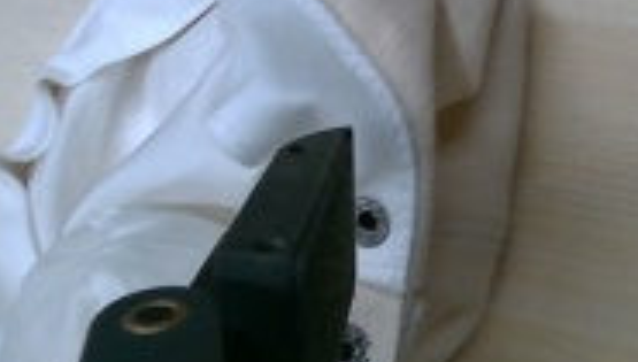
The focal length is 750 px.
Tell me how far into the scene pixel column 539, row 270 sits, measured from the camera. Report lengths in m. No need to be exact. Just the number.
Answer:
0.19
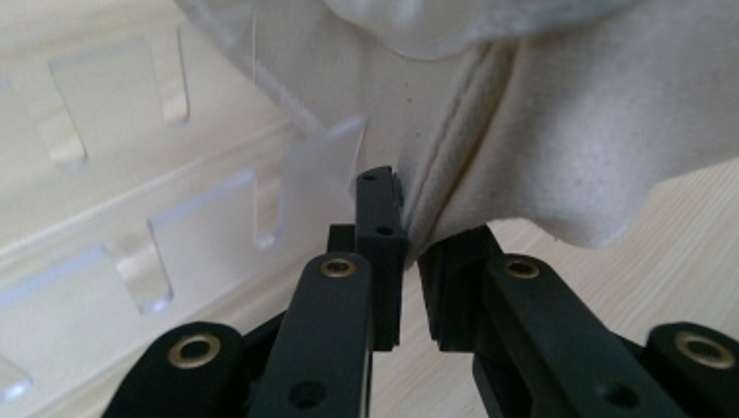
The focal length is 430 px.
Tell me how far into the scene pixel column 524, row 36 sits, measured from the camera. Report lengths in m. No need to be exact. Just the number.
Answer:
0.07
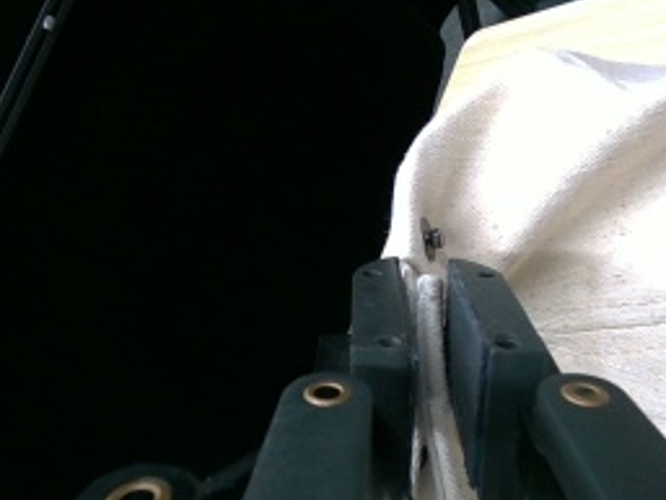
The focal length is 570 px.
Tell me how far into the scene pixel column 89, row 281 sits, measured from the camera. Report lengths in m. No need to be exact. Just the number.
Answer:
1.07
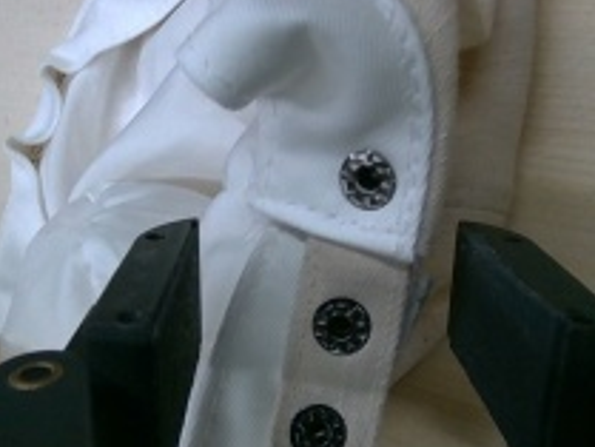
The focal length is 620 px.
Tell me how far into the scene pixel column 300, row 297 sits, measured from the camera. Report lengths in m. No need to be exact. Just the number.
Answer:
0.11
